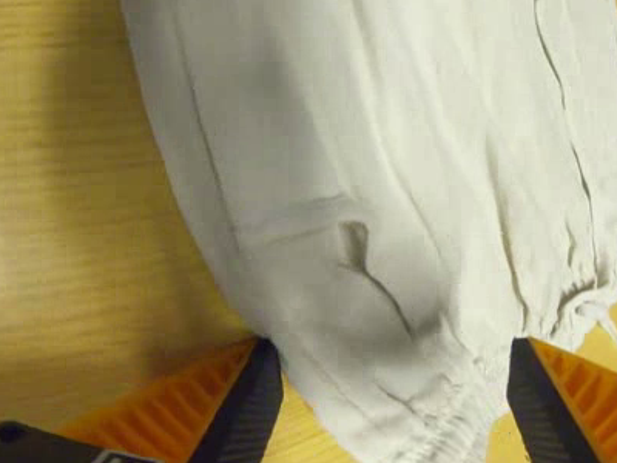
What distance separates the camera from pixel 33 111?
4.34 inches

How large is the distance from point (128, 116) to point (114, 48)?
0.071 ft

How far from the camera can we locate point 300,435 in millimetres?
157

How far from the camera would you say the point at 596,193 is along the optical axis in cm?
25.3

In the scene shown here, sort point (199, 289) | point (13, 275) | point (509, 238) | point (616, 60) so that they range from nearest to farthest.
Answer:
point (13, 275)
point (199, 289)
point (509, 238)
point (616, 60)

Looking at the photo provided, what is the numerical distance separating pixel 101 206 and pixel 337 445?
12.0 centimetres

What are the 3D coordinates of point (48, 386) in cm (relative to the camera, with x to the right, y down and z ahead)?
(-7.3, 5.2, 11.8)

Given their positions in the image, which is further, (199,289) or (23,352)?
(199,289)

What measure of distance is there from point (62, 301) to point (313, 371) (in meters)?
0.08

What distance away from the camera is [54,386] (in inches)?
4.67

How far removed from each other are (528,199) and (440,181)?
6.4 cm

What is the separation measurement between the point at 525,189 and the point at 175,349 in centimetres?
16.5

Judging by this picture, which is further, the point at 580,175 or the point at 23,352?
the point at 580,175

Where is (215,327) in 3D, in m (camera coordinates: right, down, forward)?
(-0.028, 0.033, 0.145)

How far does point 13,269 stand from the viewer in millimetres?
112

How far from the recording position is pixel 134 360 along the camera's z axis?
0.13m

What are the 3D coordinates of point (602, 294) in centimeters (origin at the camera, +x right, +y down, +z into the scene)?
(17.7, 5.2, 26.6)

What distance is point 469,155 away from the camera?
184mm

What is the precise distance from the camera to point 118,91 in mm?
122

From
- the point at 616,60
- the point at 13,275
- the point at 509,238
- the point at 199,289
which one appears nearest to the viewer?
the point at 13,275

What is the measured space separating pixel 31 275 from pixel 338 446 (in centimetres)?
12.0

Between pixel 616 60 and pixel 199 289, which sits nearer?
pixel 199 289

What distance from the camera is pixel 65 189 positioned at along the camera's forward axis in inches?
4.65
